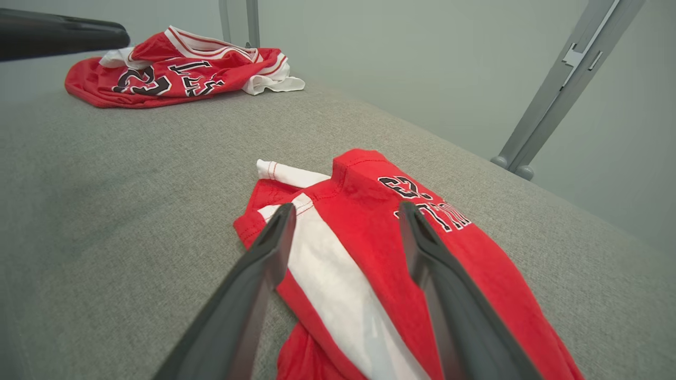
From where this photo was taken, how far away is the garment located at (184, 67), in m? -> approx. 0.371 meters
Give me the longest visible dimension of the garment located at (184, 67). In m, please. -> approx. 0.316 meters
